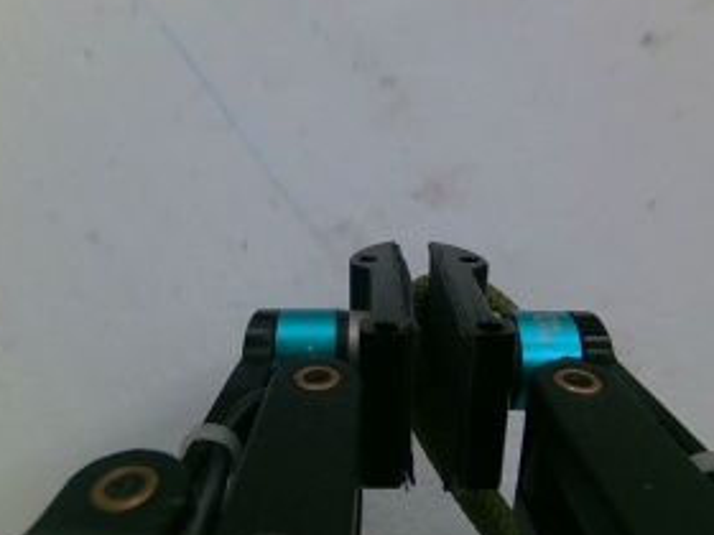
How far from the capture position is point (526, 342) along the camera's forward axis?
0.08 m

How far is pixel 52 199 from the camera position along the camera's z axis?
18.5 centimetres

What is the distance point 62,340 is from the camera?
161 millimetres

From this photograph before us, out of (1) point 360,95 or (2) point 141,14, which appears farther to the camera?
(2) point 141,14

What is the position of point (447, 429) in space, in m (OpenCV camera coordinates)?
(0.014, 0.025, 0.086)

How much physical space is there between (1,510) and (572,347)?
0.467ft

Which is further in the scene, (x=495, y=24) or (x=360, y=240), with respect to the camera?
(x=495, y=24)

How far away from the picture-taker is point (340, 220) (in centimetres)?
18.3

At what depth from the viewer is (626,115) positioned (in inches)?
8.22

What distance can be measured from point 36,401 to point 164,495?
12.2 centimetres

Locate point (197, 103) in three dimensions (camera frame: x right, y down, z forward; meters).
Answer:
(-0.060, -0.062, 0.208)

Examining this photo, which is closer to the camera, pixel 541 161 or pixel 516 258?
pixel 516 258

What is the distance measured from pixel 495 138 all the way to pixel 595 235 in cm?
5.0

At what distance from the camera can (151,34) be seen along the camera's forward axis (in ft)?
0.74

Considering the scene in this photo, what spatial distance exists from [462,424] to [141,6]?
0.761 ft

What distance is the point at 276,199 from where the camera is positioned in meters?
0.19

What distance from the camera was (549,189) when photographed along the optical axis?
0.625 ft

